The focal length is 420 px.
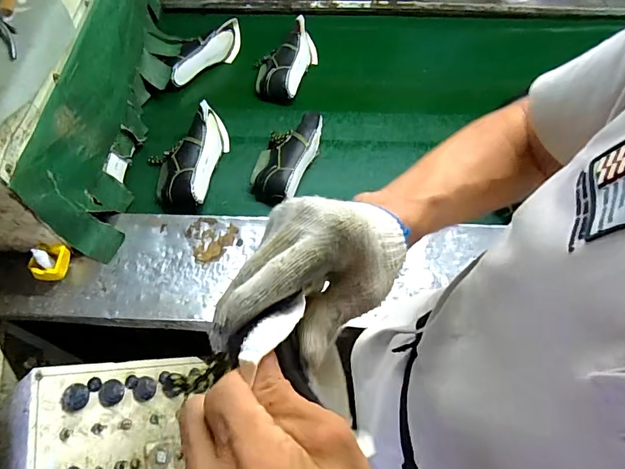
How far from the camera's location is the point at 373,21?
1281 mm

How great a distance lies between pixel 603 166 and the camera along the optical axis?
0.26 m

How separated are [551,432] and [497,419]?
5.0 centimetres

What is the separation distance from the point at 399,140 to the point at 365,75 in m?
0.25

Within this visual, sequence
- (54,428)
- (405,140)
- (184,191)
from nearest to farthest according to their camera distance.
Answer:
1. (54,428)
2. (184,191)
3. (405,140)

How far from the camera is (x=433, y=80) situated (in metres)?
1.21

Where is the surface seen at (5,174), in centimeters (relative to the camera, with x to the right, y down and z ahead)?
(-47.6, -9.2, 59.8)

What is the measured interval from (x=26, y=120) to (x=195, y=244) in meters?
0.39

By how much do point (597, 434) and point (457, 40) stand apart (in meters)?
1.38

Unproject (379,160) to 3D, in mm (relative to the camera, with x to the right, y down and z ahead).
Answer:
(161, -192, 1072)

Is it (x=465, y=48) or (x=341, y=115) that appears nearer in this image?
(x=341, y=115)

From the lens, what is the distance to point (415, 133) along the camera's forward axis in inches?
43.96

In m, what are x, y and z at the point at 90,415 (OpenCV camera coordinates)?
(-0.361, 0.288, 0.686)

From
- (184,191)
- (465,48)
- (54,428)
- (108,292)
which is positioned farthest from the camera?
(465,48)

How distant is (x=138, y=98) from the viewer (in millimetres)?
1059

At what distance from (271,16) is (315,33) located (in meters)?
0.15

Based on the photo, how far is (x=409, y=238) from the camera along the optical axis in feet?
1.10

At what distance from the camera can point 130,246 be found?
2.823 feet

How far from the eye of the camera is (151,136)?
1088 mm

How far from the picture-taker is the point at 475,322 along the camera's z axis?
1.136 feet

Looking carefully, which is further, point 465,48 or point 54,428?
point 465,48

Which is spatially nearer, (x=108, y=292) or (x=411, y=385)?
(x=411, y=385)

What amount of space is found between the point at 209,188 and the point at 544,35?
3.721ft
